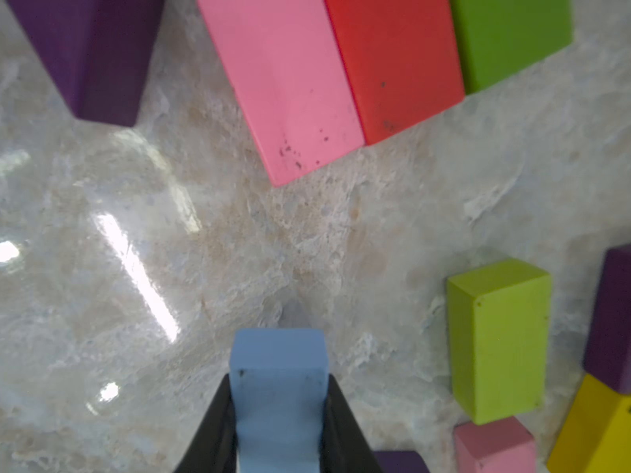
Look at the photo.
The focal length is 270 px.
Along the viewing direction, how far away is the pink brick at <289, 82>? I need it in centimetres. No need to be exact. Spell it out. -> Seven centimetres.
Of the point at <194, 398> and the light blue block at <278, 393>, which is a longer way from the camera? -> The point at <194, 398>.
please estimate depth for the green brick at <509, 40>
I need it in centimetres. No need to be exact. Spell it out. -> Eight centimetres.
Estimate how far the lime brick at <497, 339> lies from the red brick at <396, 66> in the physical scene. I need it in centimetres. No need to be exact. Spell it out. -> Ten centimetres.
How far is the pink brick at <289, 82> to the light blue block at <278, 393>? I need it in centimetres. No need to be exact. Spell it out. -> Eight centimetres.
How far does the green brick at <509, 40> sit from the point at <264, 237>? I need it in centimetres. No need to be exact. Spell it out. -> Nine centimetres.
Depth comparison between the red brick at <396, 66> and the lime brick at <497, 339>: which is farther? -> The lime brick.
